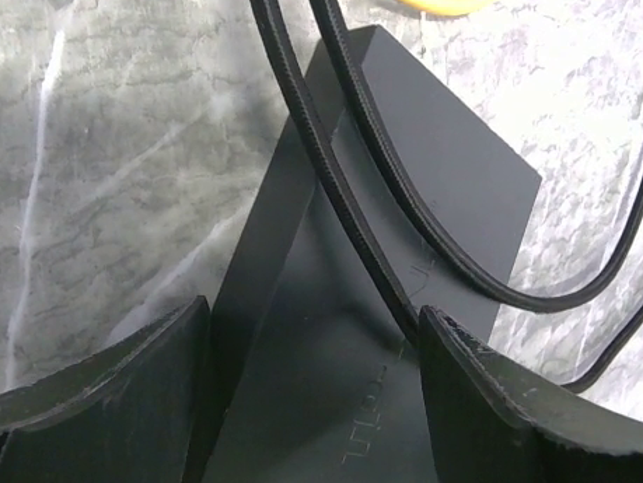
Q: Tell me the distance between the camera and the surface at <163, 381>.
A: The surface at <163, 381> has a depth from the camera of 112 mm.
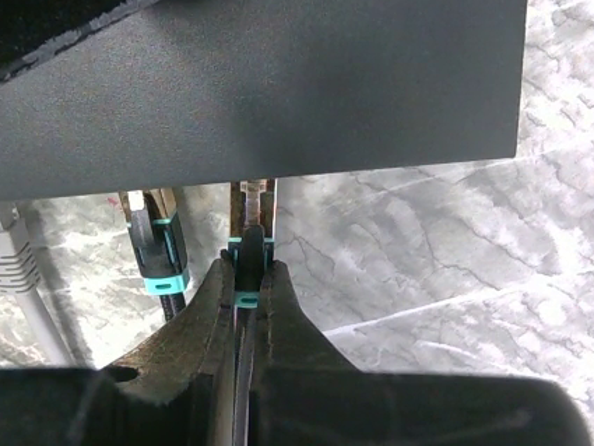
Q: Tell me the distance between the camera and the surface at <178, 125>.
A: The surface at <178, 125> has a depth from the camera of 115 mm.
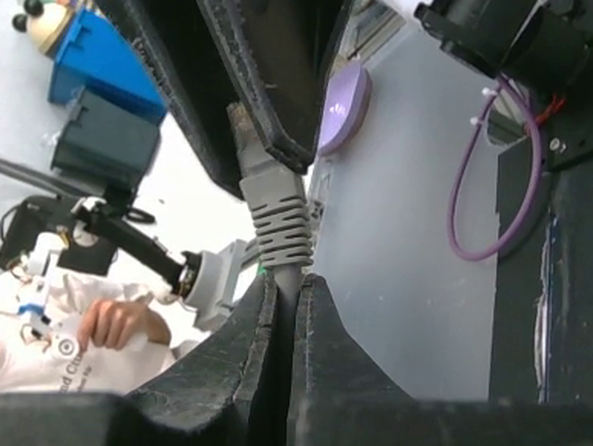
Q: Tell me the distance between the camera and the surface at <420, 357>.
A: The surface at <420, 357> has a depth from the camera of 563 mm.
